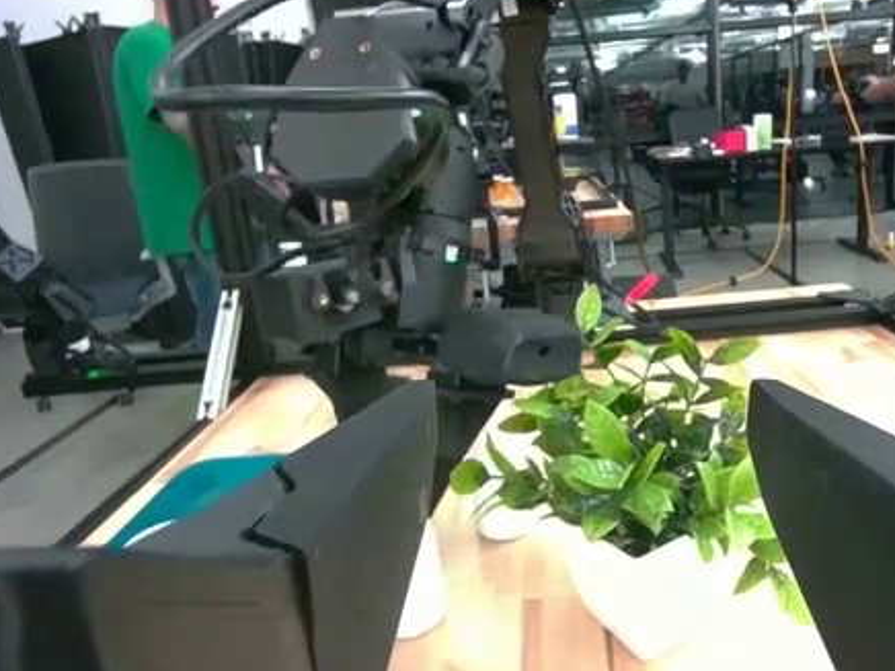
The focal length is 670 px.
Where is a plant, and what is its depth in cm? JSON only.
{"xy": [641, 477], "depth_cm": 30.0}
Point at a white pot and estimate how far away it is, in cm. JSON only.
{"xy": [655, 594], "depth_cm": 32.4}
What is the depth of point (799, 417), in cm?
9.1
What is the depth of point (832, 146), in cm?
412.8
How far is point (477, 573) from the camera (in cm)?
40.8
